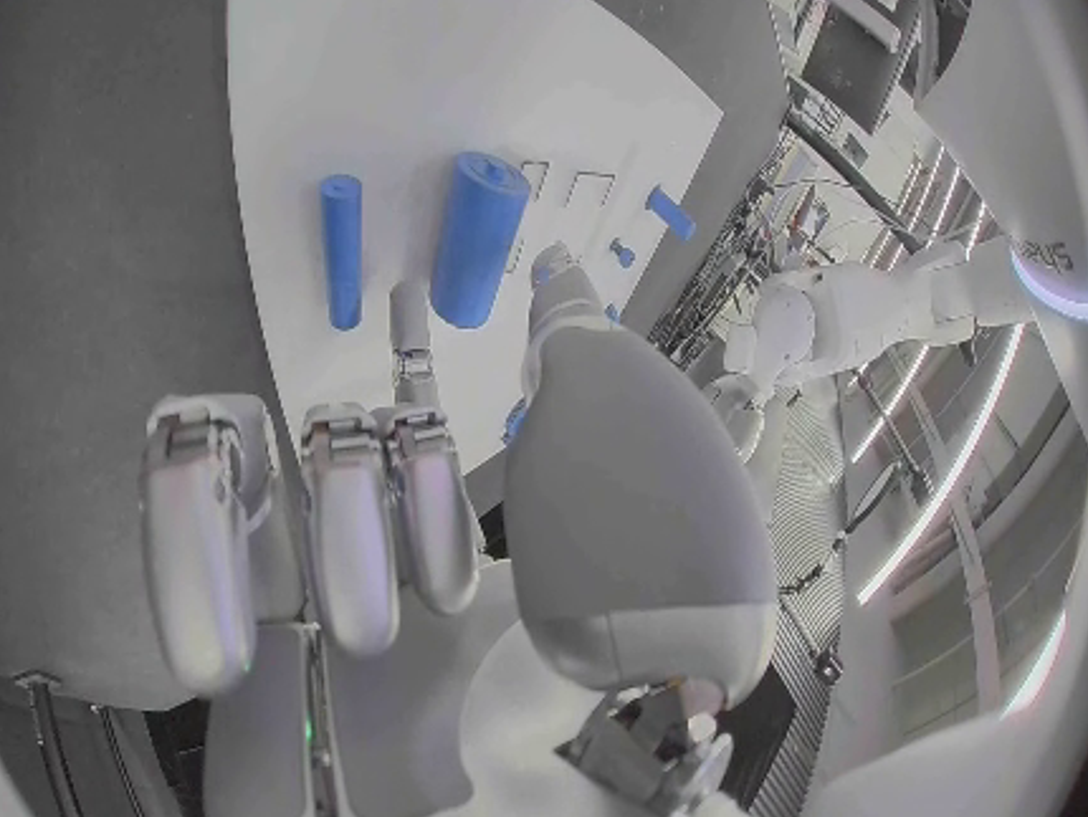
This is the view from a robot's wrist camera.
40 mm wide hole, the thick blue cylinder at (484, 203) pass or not yes
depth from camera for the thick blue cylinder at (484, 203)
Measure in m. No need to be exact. 0.12 m
